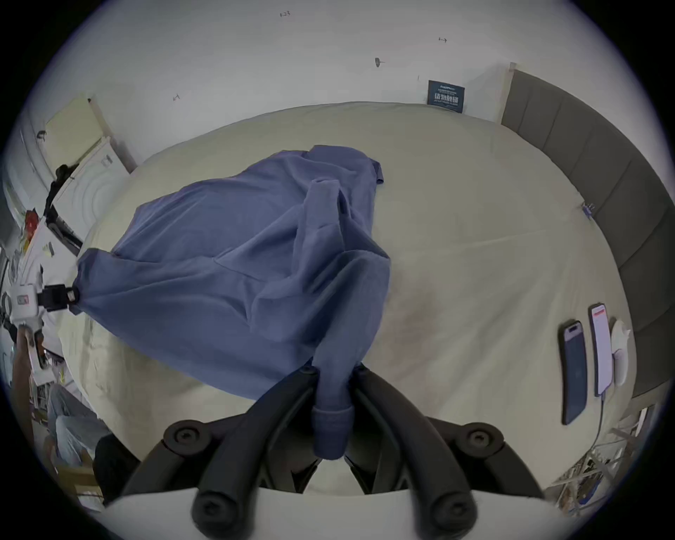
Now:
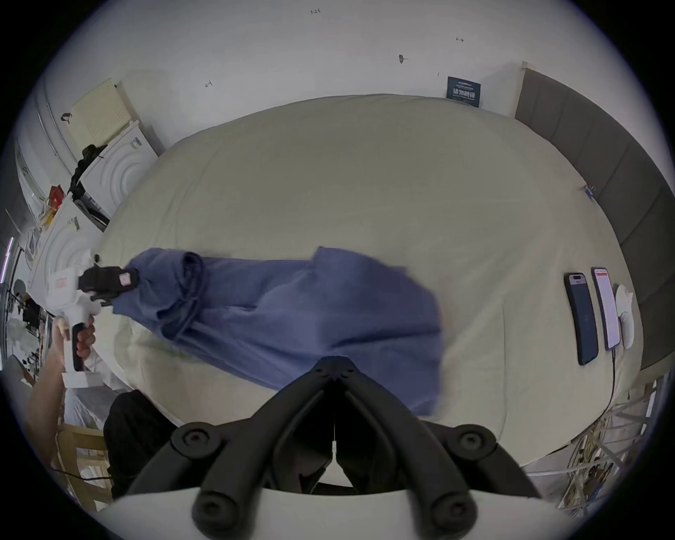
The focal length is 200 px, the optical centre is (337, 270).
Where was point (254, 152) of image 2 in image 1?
[208, 180]
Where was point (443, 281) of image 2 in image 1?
[407, 372]
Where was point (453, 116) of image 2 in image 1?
[435, 124]
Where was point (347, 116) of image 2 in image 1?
[313, 130]
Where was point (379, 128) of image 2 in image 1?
[346, 145]
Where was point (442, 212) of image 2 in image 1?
[415, 269]
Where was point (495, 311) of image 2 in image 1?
[471, 401]
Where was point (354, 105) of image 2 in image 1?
[324, 116]
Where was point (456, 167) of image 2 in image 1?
[438, 196]
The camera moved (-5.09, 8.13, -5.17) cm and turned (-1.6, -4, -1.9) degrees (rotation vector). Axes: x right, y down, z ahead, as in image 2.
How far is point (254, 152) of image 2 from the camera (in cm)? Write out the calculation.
In image 1: (208, 180)
Lens distortion: too large to triangulate
Estimated depth: about 44.3 cm
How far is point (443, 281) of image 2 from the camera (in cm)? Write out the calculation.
In image 1: (407, 372)
Lens distortion: too large to triangulate
Estimated depth: about 21.6 cm
